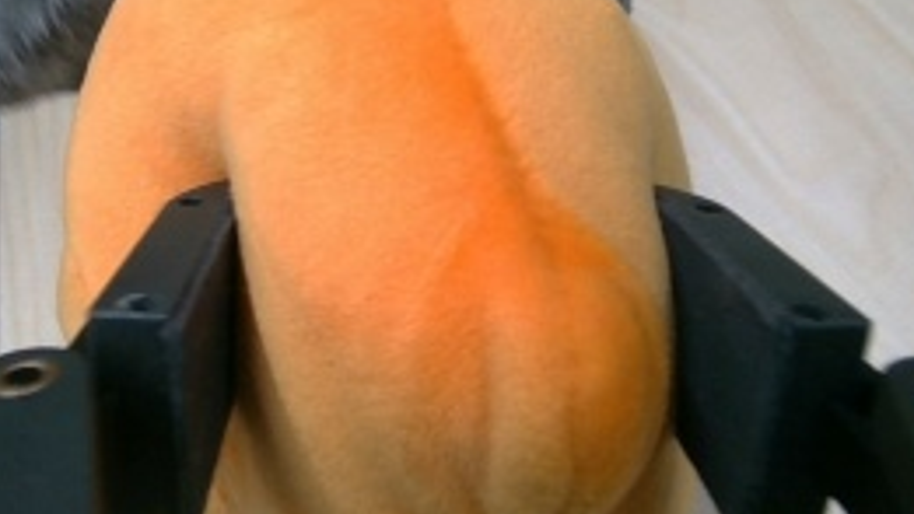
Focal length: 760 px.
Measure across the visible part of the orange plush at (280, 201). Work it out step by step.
Real span ≈ 7.6 cm
Opposite edges: (68, 201), (653, 201)
Span in the image = 653 − 68 = 585 px
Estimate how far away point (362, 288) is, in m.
0.074
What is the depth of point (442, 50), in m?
0.083
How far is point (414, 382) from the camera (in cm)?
7.2
